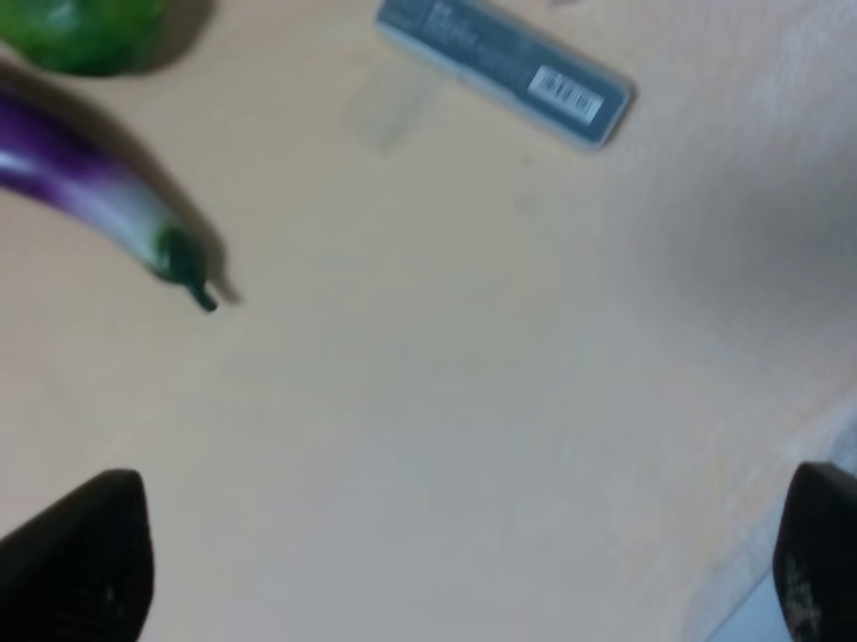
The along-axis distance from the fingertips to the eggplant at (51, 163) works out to 27.0 cm.
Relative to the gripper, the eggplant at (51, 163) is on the left.
